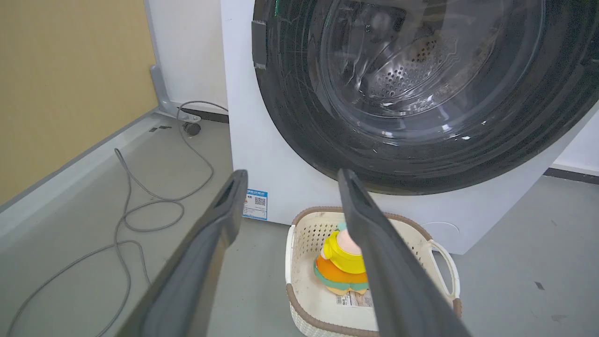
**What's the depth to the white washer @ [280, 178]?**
Approximately 52 cm

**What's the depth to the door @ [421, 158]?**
Approximately 41 cm

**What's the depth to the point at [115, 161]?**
Approximately 81 cm

